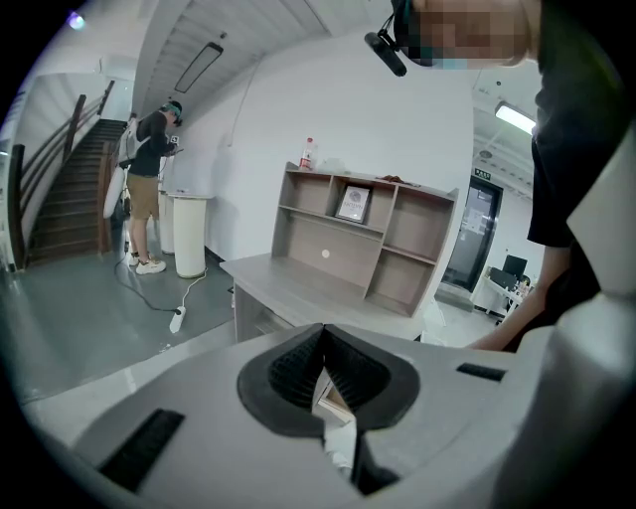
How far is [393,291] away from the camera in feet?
2.403

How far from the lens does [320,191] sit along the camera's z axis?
836 mm

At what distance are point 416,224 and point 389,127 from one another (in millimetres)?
528

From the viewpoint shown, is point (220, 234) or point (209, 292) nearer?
point (209, 292)

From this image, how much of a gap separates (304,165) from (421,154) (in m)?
0.627

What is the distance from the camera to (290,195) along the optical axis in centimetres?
88.2

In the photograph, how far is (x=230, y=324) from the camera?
837 millimetres

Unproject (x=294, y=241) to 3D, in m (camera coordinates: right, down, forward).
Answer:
(-0.162, -0.078, 0.976)

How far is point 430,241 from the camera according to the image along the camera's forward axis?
615mm

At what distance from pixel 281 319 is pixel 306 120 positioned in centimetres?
132.4

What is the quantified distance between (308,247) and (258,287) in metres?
0.429

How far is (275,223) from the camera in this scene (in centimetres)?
86.7

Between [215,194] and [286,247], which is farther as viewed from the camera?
[215,194]

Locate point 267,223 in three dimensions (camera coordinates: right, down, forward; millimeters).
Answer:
(-376, -218, 1052)

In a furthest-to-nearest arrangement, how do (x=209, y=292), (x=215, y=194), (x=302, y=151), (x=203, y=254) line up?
1. (x=215, y=194)
2. (x=203, y=254)
3. (x=209, y=292)
4. (x=302, y=151)

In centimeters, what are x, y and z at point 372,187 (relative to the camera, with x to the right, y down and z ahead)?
(26.9, -33.4, 70.4)

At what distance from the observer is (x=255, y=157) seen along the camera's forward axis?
3.374 ft

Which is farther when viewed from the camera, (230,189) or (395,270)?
(230,189)

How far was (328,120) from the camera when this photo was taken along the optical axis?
2.420 feet

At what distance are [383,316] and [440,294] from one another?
8.992 ft

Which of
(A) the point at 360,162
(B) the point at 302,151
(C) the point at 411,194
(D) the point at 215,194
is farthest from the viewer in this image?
(D) the point at 215,194

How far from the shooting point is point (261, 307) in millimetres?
946

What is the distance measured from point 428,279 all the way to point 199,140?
9.601ft
